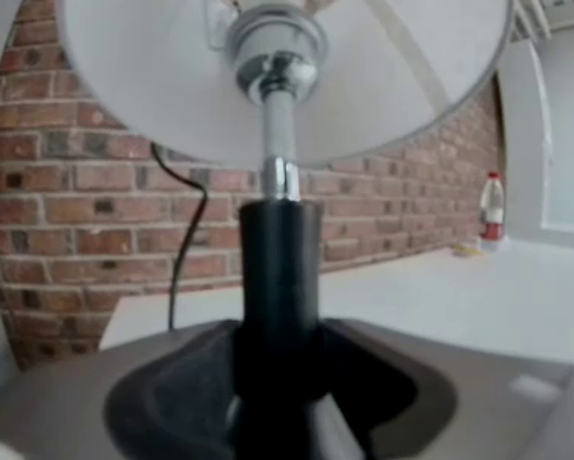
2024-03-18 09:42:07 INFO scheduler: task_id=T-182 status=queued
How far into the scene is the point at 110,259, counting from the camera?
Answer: ~14.1 inches
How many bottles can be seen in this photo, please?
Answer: There is one bottle.
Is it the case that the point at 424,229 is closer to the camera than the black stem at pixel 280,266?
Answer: No
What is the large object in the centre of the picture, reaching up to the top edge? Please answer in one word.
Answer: Lamp
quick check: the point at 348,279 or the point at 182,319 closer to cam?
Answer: The point at 182,319
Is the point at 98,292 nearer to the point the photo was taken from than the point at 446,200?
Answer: Yes
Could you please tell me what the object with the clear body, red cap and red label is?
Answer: A plastic bottle
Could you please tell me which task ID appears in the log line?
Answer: T-182
